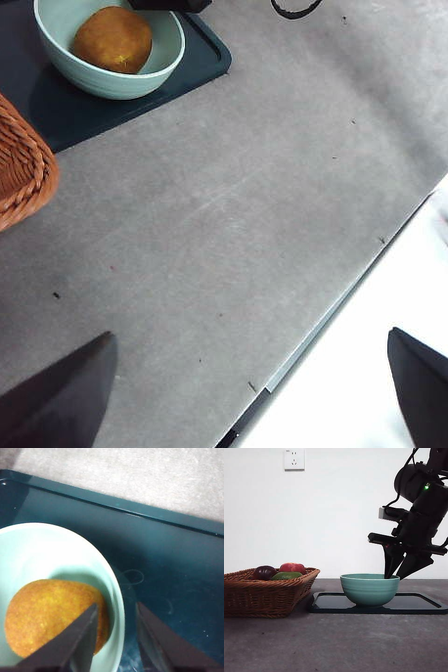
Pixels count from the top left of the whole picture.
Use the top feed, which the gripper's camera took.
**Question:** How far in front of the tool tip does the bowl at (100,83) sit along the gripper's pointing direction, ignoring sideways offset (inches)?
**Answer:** 11.0

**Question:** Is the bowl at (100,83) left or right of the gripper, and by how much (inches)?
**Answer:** left: 5.0

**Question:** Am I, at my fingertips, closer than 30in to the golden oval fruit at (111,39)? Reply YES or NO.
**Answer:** YES

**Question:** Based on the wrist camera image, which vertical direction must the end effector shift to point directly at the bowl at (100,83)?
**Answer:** up

